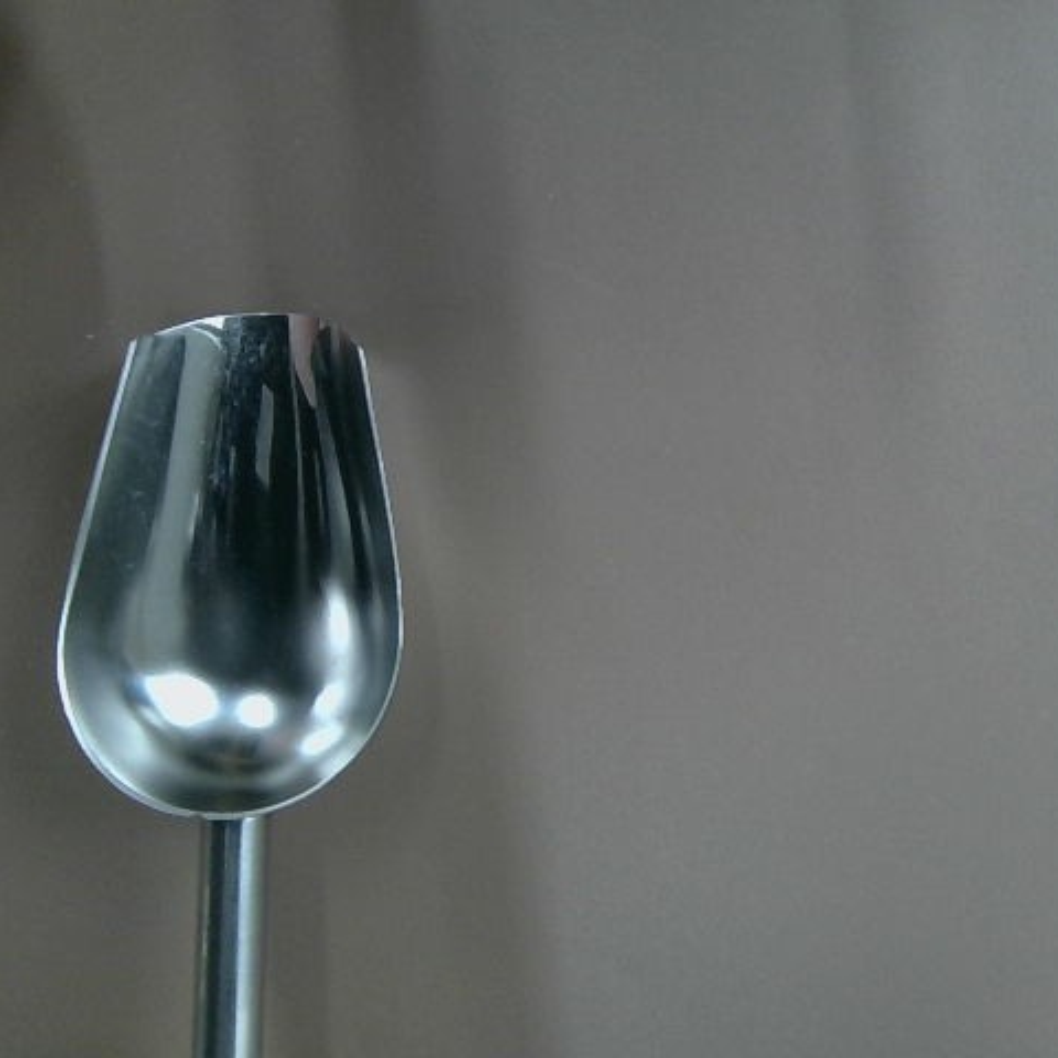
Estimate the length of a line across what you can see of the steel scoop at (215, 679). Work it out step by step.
True span ≈ 9.7 cm
Edges: (56, 648), (384, 713)
Span in the image = √((384 - 56)² + (713 - 648)²) = 334 px
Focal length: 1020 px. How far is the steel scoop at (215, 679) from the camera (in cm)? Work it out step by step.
Distance from the camera = focal length · true span / span in the image = 1020 · 9.7 / 334 = 29.6 cm
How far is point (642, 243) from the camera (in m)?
0.325
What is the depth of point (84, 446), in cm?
32.9
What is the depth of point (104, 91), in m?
0.320
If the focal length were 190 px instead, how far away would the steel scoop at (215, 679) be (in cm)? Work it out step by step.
Distance from the camera = focal length · true span / span in the image = 190 · 9.7 / 334 = 5.5 cm
